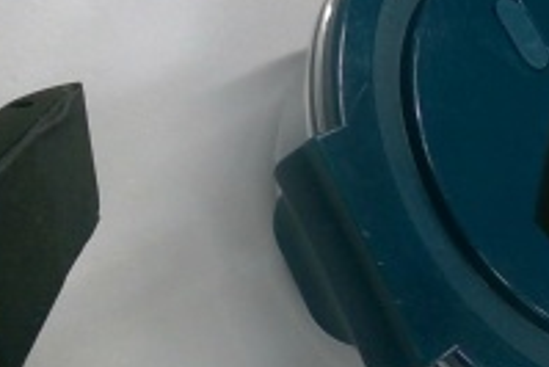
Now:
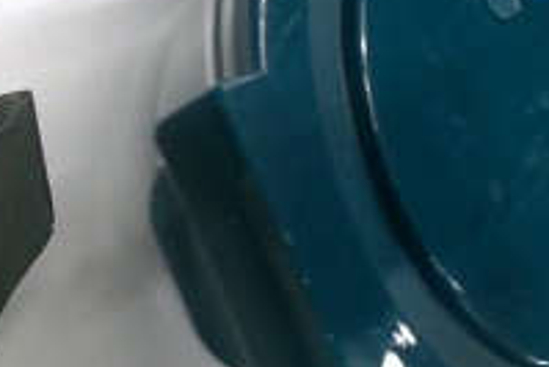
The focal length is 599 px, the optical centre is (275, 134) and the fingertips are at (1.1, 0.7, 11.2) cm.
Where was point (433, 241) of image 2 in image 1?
[477, 237]
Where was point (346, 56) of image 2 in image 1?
[404, 109]
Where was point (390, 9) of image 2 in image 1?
[437, 72]
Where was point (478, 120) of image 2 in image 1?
[515, 150]
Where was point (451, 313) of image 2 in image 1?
[496, 292]
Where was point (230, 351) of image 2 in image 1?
[336, 325]
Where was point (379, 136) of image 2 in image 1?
[431, 165]
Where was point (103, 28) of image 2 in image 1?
[230, 100]
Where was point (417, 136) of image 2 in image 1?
[468, 163]
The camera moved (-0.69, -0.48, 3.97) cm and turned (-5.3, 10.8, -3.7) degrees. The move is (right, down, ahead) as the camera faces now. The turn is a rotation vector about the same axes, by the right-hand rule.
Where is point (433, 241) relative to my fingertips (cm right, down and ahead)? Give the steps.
In image 1: (477, 237)
Lens distortion: small
Corrected for the turn = (477, 237) rotated by (5.3, -10.8, 3.7) degrees = (351, 186)
Disparity in x = 351 - 433 = -82 px
Pixels from centre = 351 - 275 = 76 px
Depth = (focal length * move right - pixels from centre * move ahead) / disparity = (599 * (-0.69) - 76 * 3.97) / (-82) = (-413.31 - 301.72) / (-82) = -715.03 / (-82) = 8.7 cm
Right of the camera = (x - centre x) * depth / focal length = (433 - 275) * 8.7 / 599 = 2.3 cm
Down from the camera = (y - centre y) * depth / focal length = (241 - 134) * 8.7 / 599 = 1.6 cm
From the fingertips = (right, down, depth) - fingertips = (2.3, 1.6, 8.7) - (1.1, 0.7, 11.2) = (1.2, 0.9, -2.5) cm
Between the fingers? maybe
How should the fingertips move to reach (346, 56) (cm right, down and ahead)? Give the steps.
In image 1: (404, 109)
Lens distortion: small
Corrected for the turn = (404, 109) rotated by (5.3, -10.8, 3.7) degrees = (293, 59)
Disparity in x = 293 - 346 = -53 px
Pixels from centre = 293 - 275 = 18 px
Depth = (focal length * move right - pixels from centre * move ahead) / disparity = (599 * (-0.69) - 18 * 3.97) / (-53) = (-413.31 - 71.46) / (-53) = -484.77 / (-53) = 9.1 cm
Right of the camera = (x - centre x) * depth / focal length = (346 - 275) * 9.1 / 599 = 1.1 cm
Down from the camera = (y - centre y) * depth / focal length = (56 - 134) * 9.1 / 599 = -1.2 cm
From the fingertips = (right, down, depth) - fingertips = (1.1, -1.2, 9.1) - (1.1, 0.7, 11.2) = (0.0, -1.9, -2.1) cm
Between the fingers? no
